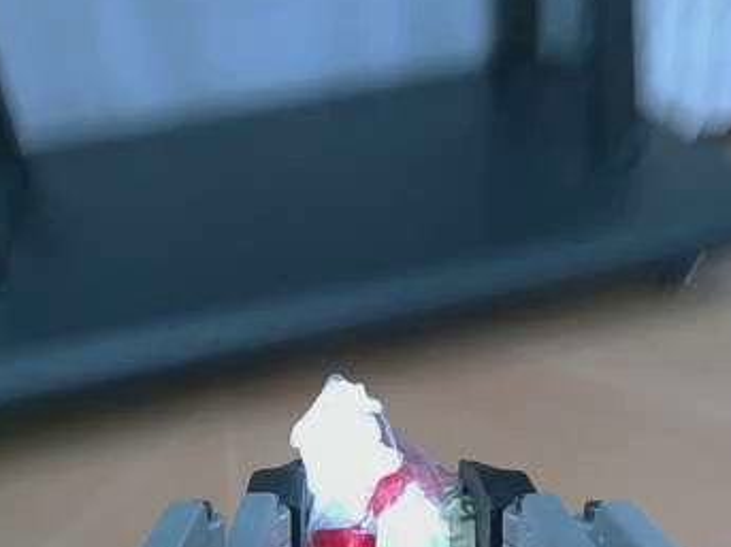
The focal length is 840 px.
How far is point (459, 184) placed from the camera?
694 millimetres

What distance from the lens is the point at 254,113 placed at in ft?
2.873

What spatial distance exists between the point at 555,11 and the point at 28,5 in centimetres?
55.5

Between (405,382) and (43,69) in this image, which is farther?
(43,69)

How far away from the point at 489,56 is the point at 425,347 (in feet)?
1.459

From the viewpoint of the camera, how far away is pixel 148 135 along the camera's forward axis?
854 millimetres

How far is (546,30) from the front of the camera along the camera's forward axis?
86.5 cm

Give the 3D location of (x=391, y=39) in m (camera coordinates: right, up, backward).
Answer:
(0.028, 0.263, -0.943)

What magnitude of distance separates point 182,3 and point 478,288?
50.1cm

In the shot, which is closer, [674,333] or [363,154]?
[674,333]

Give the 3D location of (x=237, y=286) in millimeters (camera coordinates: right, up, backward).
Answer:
(-91, -9, -589)

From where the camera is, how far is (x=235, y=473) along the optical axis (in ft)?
1.807

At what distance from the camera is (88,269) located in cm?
62.7

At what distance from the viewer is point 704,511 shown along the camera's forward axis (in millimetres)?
493

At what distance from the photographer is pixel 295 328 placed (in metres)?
0.554

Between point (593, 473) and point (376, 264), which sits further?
point (376, 264)

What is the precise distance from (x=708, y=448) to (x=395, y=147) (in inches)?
14.80
